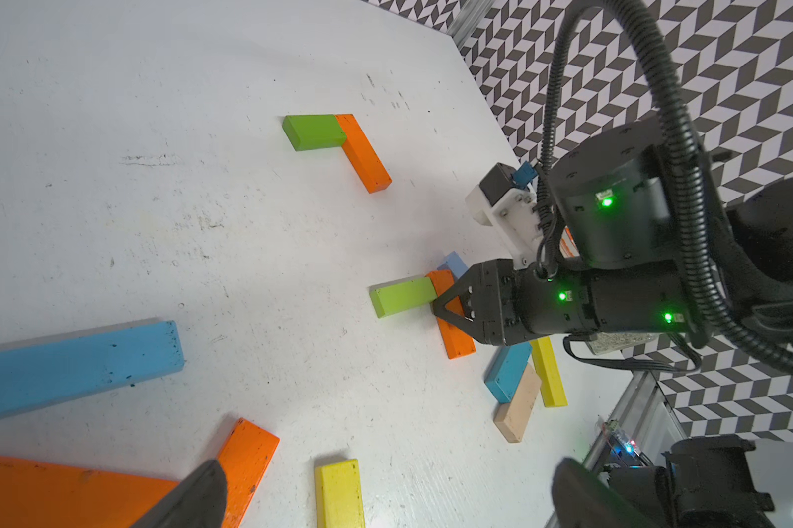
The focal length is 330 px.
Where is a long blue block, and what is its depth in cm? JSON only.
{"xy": [16, 381], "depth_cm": 16.4}
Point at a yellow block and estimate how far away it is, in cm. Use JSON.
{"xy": [341, 522], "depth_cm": 21.8}
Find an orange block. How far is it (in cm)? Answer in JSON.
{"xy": [357, 148], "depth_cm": 37.5}
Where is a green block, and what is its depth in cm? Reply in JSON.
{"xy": [314, 131], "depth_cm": 34.7}
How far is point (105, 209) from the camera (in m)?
0.22
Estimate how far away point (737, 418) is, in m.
0.52
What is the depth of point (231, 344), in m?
0.23
